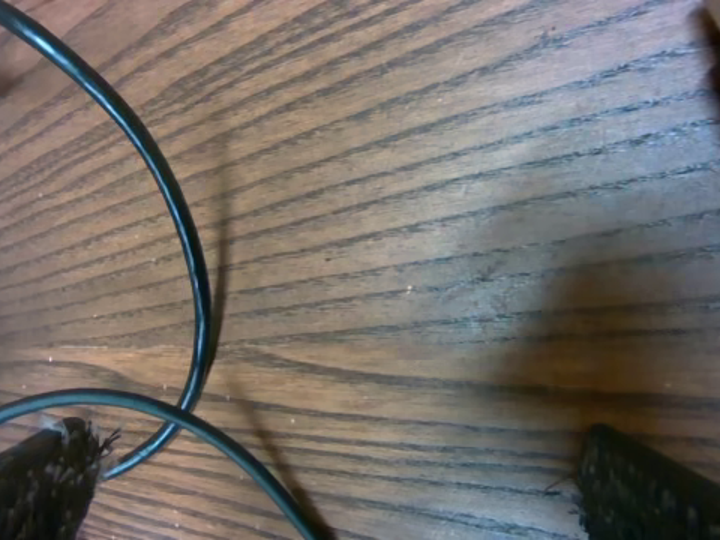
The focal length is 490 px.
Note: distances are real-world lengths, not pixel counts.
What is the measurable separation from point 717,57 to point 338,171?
0.258 feet

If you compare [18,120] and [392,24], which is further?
[18,120]

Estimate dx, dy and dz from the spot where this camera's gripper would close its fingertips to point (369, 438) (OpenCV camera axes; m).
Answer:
(0.005, 0.007, 0.024)

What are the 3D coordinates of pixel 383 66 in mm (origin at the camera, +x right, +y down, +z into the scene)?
(5, -49, 116)

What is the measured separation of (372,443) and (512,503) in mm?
34

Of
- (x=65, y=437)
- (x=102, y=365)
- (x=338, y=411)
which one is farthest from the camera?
(x=102, y=365)

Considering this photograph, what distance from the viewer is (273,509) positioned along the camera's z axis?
131mm

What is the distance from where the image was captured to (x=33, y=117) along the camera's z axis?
170mm

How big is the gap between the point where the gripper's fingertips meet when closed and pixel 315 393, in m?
0.031

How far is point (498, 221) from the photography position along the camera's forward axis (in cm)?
10.6

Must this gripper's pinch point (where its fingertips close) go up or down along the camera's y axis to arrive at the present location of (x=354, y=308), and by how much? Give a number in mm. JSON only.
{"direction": "up", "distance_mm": 25}

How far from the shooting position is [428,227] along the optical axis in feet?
0.368

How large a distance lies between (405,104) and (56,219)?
0.130 m

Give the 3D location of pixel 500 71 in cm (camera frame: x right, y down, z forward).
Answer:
(3.0, -4.3, 10.5)

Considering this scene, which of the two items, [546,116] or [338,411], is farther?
[338,411]

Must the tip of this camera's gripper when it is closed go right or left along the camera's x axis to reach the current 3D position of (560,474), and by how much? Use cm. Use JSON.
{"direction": "right", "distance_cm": 4.5}

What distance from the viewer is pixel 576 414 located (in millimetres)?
100

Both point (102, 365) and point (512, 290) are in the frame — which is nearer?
point (512, 290)

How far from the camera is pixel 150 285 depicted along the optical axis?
5.82 inches

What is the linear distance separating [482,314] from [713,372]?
0.043 metres

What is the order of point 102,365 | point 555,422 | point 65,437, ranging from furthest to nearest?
point 102,365
point 555,422
point 65,437

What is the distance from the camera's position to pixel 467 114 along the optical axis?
0.354 ft

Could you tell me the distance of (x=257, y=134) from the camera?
0.131m

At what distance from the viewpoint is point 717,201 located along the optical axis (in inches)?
3.54

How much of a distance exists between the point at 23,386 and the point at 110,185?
0.281 feet

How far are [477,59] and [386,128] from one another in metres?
0.025

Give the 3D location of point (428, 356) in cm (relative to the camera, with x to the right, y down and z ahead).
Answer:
(1.6, 2.0, 11.3)
